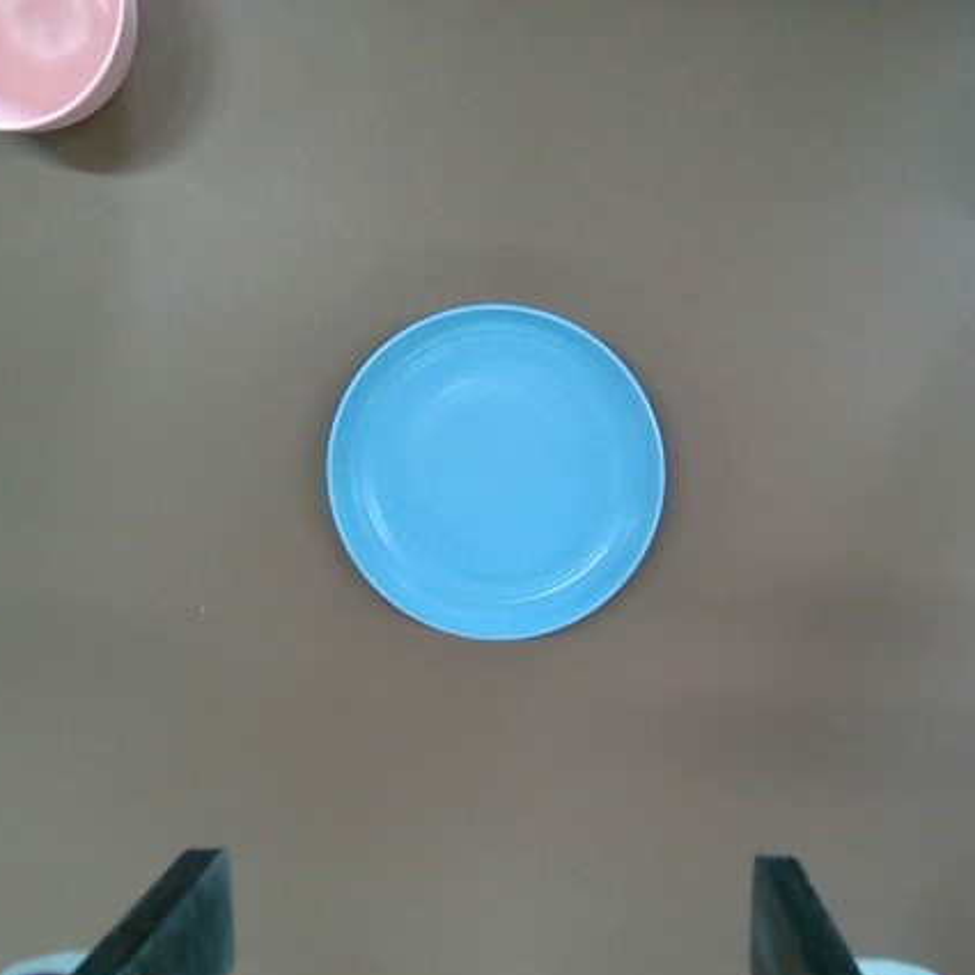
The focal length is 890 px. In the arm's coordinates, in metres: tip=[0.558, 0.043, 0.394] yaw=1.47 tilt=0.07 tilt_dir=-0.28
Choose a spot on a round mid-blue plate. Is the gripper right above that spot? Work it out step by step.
Round mid-blue plate: pixel (494, 441)
Where the gripper would land: (542, 533)
Gap right in the picture ≈ -0.028 m
Gap up in the picture ≈ 0.057 m
Picture right, in the arm's axes = (cos(yaw), sin(yaw)) = (cos(1.47), sin(1.47)) = (0.101, 0.995)
Picture up, in the arm's axes = (-sin(yaw), cos(yaw)) = (-0.995, 0.101)
Move = gap right × picture right + gap up × picture up = -0.028 × (0.101, 0.995) + 0.057 × (-0.995, 0.101) = (-0.060, -0.022) m
Target = tip + move = (0.558, 0.043) + (-0.060, -0.022) = (0.498, 0.021) m
Length of the move = √((-0.060)² + (-0.022)²) = 0.064 m
Lined up (within 0.02 m)? 0.064 ≥ 0.02, so no
